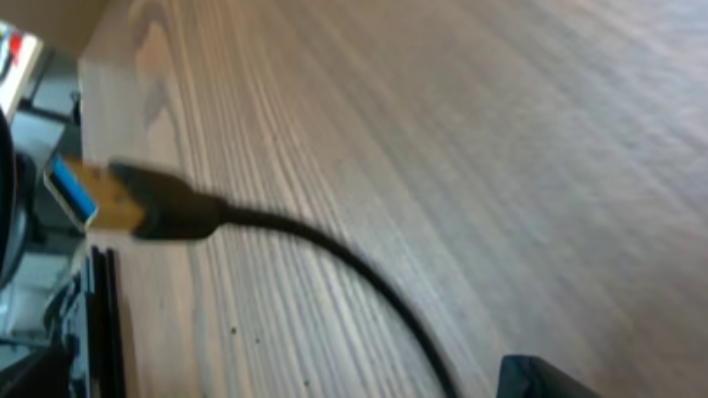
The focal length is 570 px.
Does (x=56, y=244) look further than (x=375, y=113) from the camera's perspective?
Yes

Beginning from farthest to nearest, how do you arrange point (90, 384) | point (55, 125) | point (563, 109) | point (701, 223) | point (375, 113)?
point (55, 125)
point (90, 384)
point (375, 113)
point (563, 109)
point (701, 223)

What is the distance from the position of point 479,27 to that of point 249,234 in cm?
16.4

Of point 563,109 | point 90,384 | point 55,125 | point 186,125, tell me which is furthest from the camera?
point 55,125

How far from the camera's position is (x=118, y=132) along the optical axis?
1.741 ft

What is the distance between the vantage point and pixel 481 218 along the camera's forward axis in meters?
0.21

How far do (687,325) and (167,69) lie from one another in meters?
0.42

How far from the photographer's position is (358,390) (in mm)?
230

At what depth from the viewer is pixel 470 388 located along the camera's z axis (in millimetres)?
194

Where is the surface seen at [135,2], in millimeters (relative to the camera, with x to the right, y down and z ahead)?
(-240, -216, 593)

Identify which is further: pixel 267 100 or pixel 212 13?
pixel 212 13

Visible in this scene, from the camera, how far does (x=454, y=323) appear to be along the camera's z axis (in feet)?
0.67

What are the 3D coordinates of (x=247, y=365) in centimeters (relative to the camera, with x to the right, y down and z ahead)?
(-5.5, 8.5, 28.9)

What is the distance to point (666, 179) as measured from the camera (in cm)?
16.4

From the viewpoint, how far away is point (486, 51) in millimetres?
220

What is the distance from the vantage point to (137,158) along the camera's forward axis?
476 millimetres

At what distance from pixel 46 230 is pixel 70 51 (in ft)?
6.34

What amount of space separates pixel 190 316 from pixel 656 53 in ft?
0.91

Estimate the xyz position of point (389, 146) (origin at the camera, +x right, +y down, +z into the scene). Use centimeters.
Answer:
(1.5, -2.3, 24.7)

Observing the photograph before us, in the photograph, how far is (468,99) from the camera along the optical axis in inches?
8.69

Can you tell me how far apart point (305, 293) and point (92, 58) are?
55.9 centimetres

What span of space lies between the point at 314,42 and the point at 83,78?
513 mm

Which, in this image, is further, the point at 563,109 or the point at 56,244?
the point at 56,244
